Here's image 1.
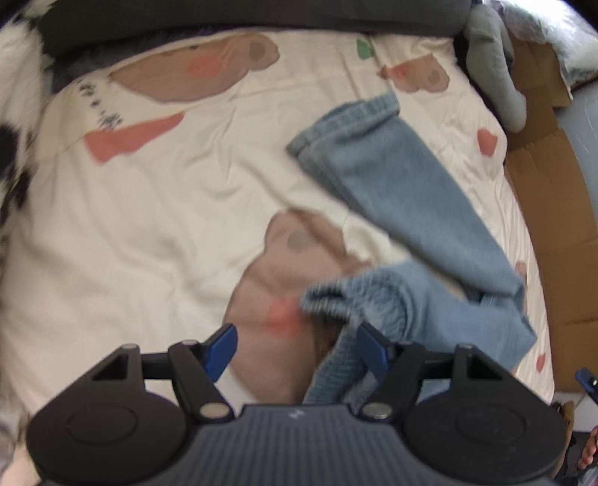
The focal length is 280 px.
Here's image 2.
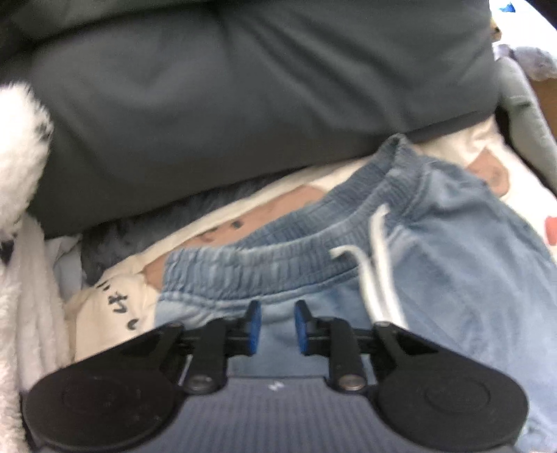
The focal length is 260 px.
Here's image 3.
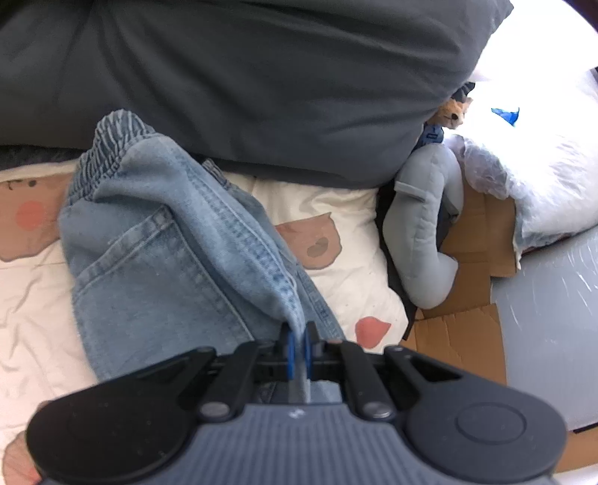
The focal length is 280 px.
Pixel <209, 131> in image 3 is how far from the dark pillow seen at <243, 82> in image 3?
0.068 metres
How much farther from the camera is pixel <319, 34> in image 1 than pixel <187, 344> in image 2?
0.218 metres
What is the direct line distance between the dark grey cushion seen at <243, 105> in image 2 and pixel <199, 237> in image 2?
0.125 metres
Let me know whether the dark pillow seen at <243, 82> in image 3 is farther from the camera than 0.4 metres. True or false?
False
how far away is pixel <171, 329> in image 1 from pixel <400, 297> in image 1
0.177 metres
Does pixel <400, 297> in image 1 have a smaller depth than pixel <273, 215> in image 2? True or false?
True
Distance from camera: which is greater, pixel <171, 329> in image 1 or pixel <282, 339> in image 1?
Pixel <282, 339> in image 1
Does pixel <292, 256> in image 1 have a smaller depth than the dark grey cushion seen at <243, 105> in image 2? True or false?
False
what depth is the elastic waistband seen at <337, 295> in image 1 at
0.201 metres
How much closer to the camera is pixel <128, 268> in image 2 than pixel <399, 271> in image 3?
0.206 metres
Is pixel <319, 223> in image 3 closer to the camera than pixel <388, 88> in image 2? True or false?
False
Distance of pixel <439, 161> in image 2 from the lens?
0.264 metres
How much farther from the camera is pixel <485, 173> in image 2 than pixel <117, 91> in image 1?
0.079 metres
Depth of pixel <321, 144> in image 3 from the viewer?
0.306 metres
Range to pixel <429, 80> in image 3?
0.253 metres
